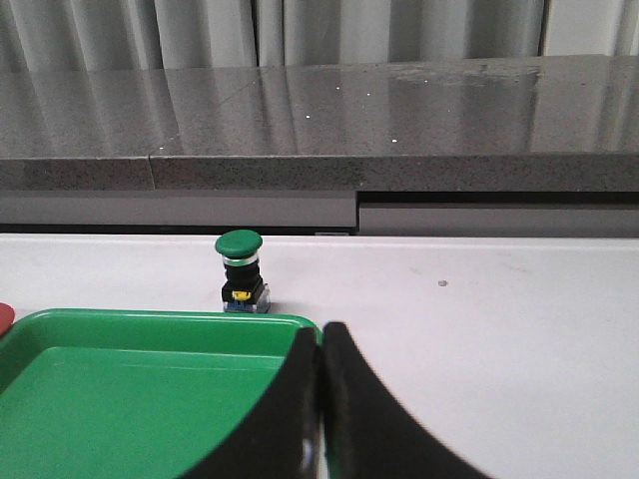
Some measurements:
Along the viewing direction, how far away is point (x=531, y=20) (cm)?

I'd say 106.8 cm.

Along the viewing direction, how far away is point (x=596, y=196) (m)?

The depth is 0.521 m.

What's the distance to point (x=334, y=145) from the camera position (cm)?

The camera is 54.7 cm from point (x=334, y=145).

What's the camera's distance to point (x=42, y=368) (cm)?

Approximately 38.3 cm.

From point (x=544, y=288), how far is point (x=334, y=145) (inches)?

That's roughly 10.1 in.

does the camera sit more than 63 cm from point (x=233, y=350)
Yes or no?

no

